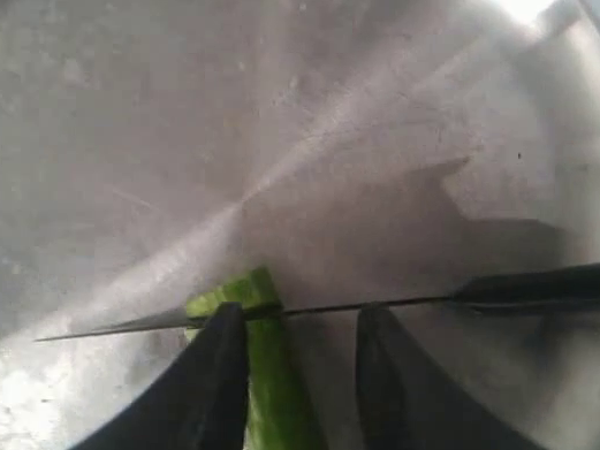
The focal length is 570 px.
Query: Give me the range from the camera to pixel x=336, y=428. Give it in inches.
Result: 6.5 in
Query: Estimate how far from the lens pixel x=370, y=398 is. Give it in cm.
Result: 10.4 cm
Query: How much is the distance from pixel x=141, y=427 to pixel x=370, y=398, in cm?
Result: 4.5 cm
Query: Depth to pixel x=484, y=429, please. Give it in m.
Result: 0.074 m
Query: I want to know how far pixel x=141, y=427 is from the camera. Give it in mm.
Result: 75 mm
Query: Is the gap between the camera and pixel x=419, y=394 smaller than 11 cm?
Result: yes
